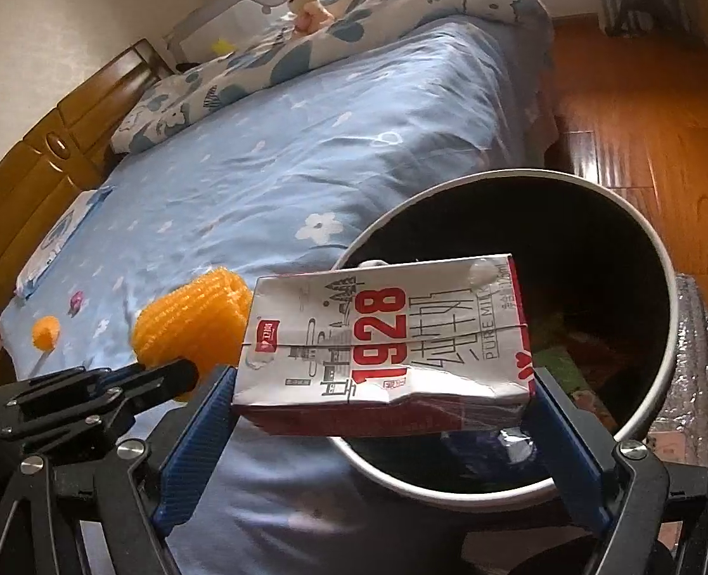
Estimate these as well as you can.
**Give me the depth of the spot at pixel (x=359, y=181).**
0.381 metres

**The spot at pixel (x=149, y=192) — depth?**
0.953 metres

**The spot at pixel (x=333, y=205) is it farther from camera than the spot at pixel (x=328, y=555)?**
yes

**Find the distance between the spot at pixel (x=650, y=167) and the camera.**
0.811 metres

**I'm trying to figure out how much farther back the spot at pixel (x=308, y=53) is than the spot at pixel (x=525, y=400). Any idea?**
0.835 metres

